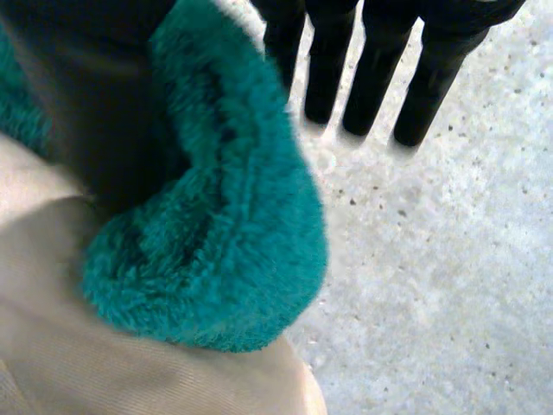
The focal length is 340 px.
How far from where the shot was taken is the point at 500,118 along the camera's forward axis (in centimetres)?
49.0

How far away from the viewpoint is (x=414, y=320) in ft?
1.625

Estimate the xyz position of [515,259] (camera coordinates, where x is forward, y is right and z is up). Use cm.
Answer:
(48.5, 34.8, -7.9)

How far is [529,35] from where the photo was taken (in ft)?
1.603

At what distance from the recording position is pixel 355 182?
0.506 m

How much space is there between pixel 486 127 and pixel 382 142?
0.497 ft

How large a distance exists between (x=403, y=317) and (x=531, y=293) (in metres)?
0.183

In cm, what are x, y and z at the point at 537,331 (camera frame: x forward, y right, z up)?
(48.0, 37.6, -18.1)

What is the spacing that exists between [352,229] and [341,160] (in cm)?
10.4

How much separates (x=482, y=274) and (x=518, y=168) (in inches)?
6.37

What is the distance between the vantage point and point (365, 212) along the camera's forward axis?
0.504 meters

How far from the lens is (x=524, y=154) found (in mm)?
486

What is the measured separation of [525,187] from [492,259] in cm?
11.5

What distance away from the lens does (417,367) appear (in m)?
0.494

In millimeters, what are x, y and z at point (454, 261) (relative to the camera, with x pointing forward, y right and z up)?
(492, 263, -82)

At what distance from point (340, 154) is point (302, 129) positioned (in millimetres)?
69

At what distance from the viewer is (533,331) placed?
1.577ft

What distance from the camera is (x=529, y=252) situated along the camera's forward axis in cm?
48.3
